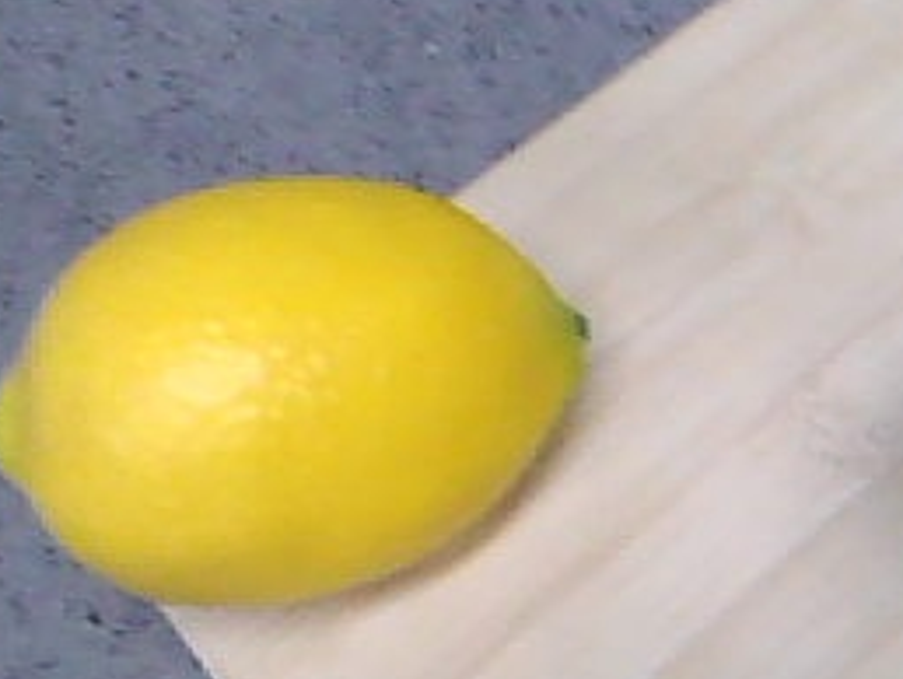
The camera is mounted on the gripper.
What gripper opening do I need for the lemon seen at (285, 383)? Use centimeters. about 7.5cm
